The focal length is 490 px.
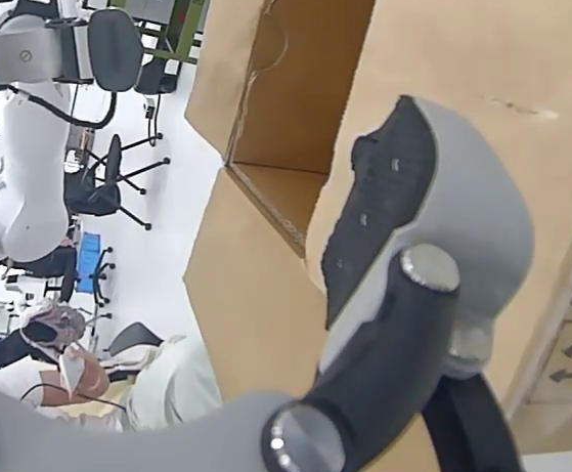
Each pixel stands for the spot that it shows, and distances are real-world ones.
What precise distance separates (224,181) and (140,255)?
3449mm

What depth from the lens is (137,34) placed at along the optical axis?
29.7cm

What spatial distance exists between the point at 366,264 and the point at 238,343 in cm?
28.5

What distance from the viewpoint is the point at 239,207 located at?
1.300 ft

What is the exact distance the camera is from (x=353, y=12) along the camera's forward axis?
0.42 meters

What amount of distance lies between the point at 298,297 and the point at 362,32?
254 mm

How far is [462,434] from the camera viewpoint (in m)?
0.09

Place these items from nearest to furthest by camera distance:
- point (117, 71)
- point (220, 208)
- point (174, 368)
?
point (117, 71), point (220, 208), point (174, 368)

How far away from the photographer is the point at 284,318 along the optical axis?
318mm

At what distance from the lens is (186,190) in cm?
305.2

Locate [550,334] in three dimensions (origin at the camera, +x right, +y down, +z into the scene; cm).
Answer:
(8.2, 3.0, 18.9)

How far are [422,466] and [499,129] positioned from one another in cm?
13.2

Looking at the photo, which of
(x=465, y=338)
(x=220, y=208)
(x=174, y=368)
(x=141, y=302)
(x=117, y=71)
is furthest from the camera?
(x=141, y=302)

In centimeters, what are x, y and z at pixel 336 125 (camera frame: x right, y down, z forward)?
(4.5, -9.9, 46.6)

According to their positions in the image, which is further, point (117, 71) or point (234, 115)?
point (234, 115)

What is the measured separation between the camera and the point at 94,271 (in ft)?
13.36

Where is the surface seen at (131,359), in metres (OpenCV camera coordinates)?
(-0.385, 0.313, 1.265)

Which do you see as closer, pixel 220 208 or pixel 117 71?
pixel 117 71

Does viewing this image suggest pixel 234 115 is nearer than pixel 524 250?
No

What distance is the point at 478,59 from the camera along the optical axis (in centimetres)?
20.1

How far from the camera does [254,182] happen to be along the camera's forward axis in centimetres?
39.6

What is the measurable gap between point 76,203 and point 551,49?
11.964 feet
